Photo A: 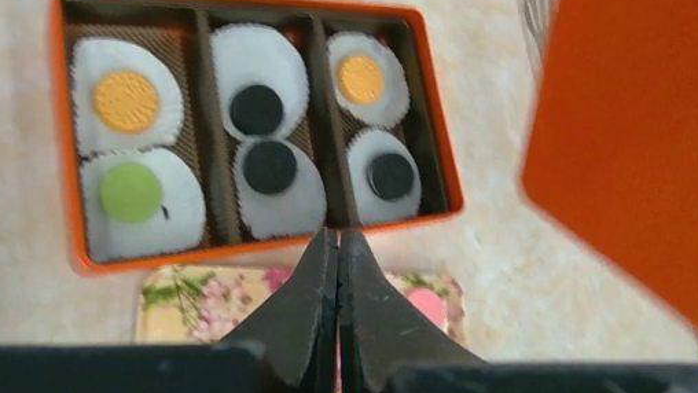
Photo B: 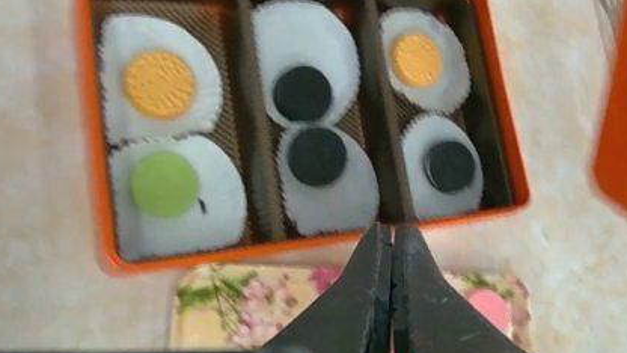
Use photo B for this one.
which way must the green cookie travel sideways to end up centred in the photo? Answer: Right.
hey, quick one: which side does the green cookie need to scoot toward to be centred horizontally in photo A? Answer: Right.
